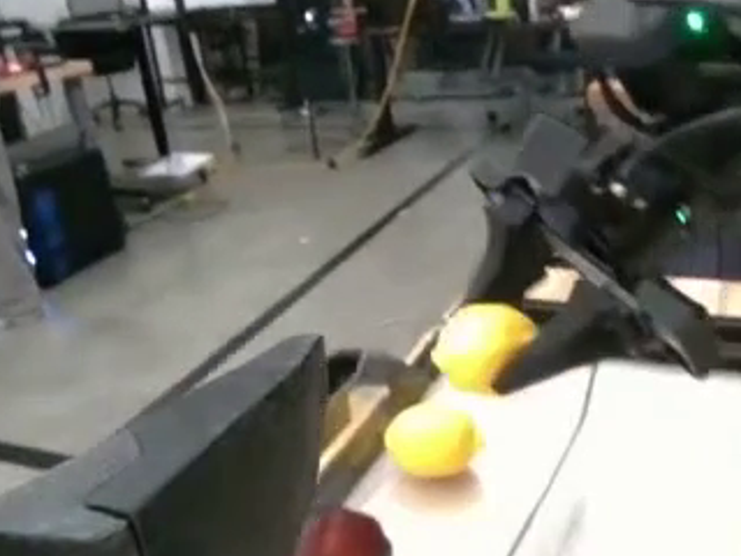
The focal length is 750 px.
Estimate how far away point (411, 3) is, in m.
4.388
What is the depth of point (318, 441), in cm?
10.2
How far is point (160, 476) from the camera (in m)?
0.066
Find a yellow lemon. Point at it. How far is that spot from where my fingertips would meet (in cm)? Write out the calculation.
Where the fingertips would meet: pixel (544, 371), depth: about 11.0 cm
Yellow lemon: pixel (485, 334), depth: about 40.6 cm
Ahead = object depth - fingertip depth = 40.6 - 11.0 = 29.6 cm
Right of the fingertips: about -0.5 cm
Down from the fingertips: about 3.2 cm
Distance = sqrt(ahead^2 + right^2 + down^2) = sqrt(29.6^2 + (-0.5)^2 + 3.2^2) = 29.8 cm
